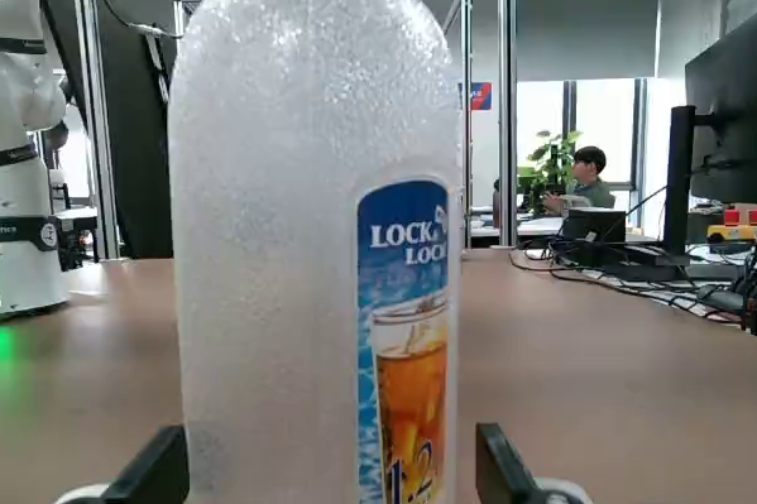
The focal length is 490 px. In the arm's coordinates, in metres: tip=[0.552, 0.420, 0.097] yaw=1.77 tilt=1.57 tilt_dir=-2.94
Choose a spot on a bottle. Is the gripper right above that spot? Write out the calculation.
Bottle: at (305, 281)
Going straight down, the gripper lands: below the picture
Offset right in the picture ≈ -0.004 m
Offset up in the picture ≈ -0.032 m (as if seen from straight overhead; perspective puts the point's pixel above the landing spot)
Picture right, in the arm's axes = (cos(yaw), sin(yaw)) = (cos(1.77), sin(1.77)) = (-0.198, 0.980)
Picture up, in the arm's axes = (-sin(yaw), cos(yaw)) = (-0.980, -0.198)
Move = offset right × picture right + offset up × picture up = -0.004 × (-0.198, 0.980) + (-0.032) × (-0.980, -0.198) = (0.032, 0.002) m
Target = tip + move = (0.552, 0.420) + (0.032, 0.002) = (0.584, 0.422) m
Length of the move = √(0.032² + 0.002²) = 0.032 m
Lined up (within 0.02 m)? 0.032 ≥ 0.02, so no
